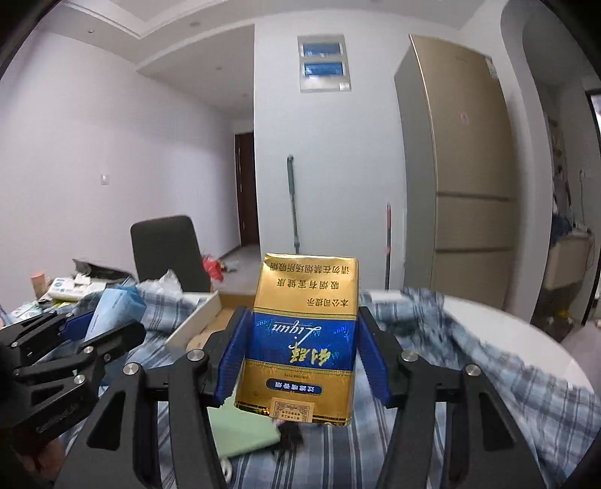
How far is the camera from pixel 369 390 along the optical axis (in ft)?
0.721

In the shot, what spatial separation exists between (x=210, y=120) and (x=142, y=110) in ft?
5.101

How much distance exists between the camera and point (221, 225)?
11.768 feet

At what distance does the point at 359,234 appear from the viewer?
1412mm

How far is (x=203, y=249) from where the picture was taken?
9.960ft

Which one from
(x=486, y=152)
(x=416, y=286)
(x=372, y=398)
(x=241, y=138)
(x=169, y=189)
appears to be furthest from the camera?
(x=241, y=138)

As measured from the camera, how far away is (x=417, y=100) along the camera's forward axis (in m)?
0.837

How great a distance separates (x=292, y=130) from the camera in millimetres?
1317

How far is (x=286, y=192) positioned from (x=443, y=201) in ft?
3.023

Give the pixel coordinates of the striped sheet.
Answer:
(338,451)

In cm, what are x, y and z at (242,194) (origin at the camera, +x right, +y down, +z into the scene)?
(-106.5, -105.6, 411.5)

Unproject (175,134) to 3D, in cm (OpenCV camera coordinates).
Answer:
(-147.2, -139.4, 221.2)

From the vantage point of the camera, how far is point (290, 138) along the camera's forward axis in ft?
4.371

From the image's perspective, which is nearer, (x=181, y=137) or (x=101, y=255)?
(x=101, y=255)

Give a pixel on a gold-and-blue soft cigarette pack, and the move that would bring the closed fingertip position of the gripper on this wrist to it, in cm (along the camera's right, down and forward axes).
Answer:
(306,338), offset (0.2, 0.5, -2.6)

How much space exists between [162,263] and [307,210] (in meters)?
0.903

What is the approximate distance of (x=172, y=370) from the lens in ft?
0.209

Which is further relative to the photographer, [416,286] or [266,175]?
[266,175]

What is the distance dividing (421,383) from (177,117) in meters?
3.098
